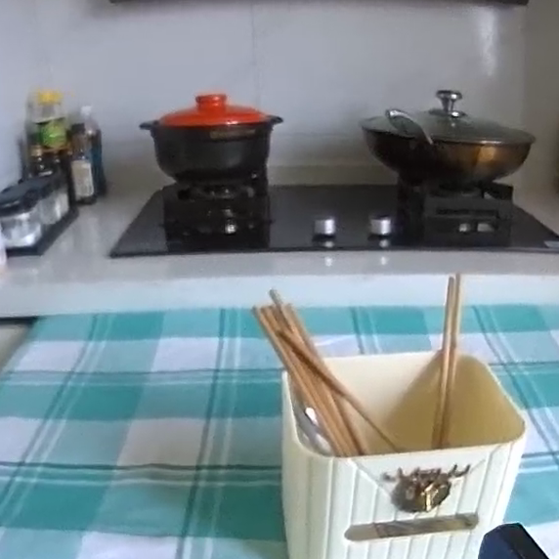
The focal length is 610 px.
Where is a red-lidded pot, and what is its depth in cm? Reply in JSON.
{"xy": [208, 142], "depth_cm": 96.0}
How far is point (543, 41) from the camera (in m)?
1.11
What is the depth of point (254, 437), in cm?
59.0
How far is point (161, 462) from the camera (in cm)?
56.3
